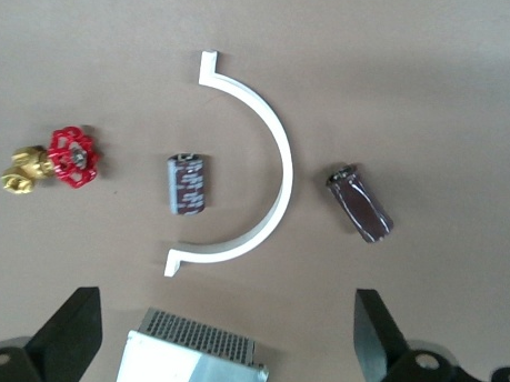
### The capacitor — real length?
I'd say 0.052 m.

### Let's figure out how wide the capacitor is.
Around 0.031 m, I'd say.

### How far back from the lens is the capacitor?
The camera is 0.360 m from the capacitor.

